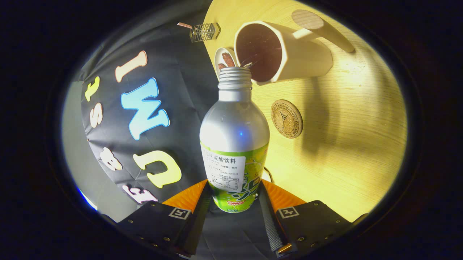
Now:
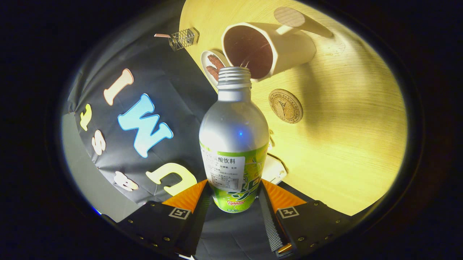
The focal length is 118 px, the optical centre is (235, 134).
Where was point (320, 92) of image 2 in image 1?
[326, 111]
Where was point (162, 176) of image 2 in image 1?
[148, 162]
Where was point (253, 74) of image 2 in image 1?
[255, 76]
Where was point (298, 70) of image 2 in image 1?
[307, 83]
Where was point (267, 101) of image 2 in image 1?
[269, 110]
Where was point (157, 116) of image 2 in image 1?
[158, 102]
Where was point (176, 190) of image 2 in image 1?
[160, 180]
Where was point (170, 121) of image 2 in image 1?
[170, 110]
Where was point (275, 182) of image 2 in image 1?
hidden
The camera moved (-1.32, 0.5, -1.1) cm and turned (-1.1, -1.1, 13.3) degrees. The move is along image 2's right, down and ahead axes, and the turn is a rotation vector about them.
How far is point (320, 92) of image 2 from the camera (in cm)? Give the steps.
In image 1: (326, 111)
Lens distortion: too large to triangulate
Depth ~ 15.9 cm
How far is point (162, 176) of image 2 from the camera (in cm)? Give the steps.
In image 1: (148, 162)
Lens distortion: too large to triangulate
Depth ~ 61.6 cm
